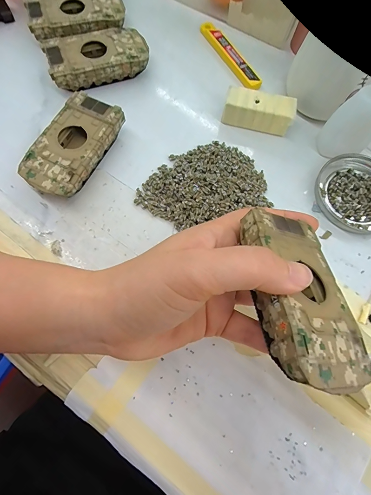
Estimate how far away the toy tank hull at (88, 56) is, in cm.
29.4
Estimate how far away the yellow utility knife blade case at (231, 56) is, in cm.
31.4
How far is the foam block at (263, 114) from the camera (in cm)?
28.1
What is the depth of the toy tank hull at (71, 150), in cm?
25.8
